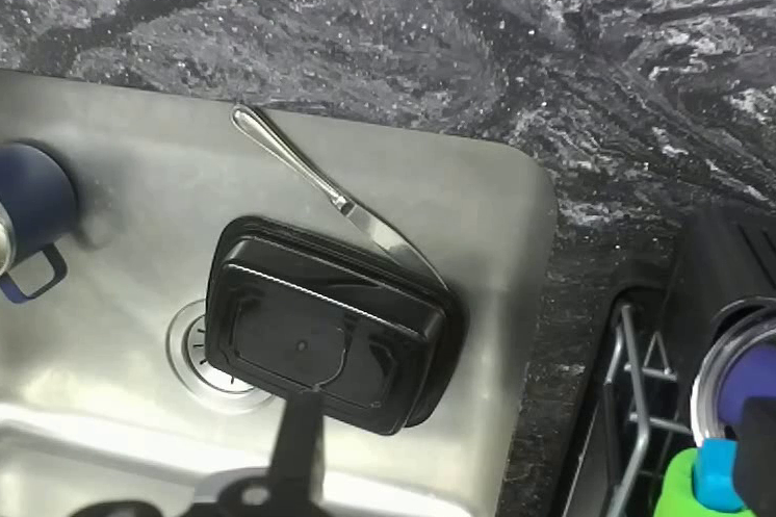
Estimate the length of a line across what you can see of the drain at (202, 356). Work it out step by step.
True span ~ 10.9 cm
Opposite edges: (174, 317), (241, 410)
Span in the image = sqrt((241 - 174)**2 + (410 - 317)**2) = 115 px
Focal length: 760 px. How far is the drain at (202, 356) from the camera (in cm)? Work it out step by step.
Depth = focal length * true span / span in the image = 760 * 10.9 / 115 = 72.0 cm
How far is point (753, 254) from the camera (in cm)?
30.9
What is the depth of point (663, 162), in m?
0.41
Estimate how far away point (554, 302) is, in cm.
45.5
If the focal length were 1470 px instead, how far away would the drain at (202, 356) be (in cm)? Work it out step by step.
Depth = focal length * true span / span in the image = 1470 * 10.9 / 115 = 139.3 cm
